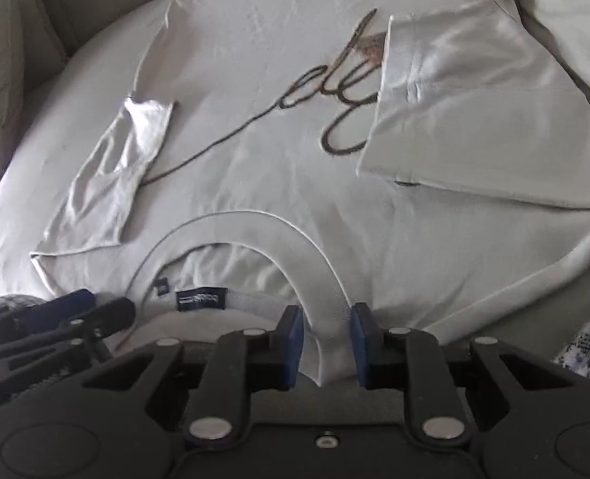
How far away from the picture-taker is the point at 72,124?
46.3 centimetres

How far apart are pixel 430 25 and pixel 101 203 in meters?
0.293

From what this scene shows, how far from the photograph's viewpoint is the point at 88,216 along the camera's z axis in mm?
317

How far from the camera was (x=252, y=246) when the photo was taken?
20.9 centimetres

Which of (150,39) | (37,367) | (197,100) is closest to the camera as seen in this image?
(37,367)

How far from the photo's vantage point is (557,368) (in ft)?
0.226

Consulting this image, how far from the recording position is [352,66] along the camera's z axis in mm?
245

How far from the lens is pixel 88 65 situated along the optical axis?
558 millimetres

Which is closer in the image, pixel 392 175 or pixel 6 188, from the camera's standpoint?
pixel 392 175

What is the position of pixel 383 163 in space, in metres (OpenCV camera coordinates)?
(0.042, -0.036, 0.184)

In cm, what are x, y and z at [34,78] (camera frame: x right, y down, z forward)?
(-61.3, -35.7, 72.0)

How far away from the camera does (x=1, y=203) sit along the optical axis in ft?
1.679

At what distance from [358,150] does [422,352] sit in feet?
0.468

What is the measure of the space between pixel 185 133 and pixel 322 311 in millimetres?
198

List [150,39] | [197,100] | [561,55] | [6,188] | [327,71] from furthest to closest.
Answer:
[6,188]
[150,39]
[197,100]
[327,71]
[561,55]

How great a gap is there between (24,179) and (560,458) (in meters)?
0.637

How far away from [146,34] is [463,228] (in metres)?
0.506

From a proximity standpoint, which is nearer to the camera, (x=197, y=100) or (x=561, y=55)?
(x=561, y=55)

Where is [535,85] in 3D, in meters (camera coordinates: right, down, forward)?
(0.131, -0.085, 0.178)

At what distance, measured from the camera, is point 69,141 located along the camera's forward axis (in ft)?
1.451

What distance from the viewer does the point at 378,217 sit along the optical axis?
0.182 m

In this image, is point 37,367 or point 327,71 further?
point 327,71

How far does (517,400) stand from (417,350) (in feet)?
0.096
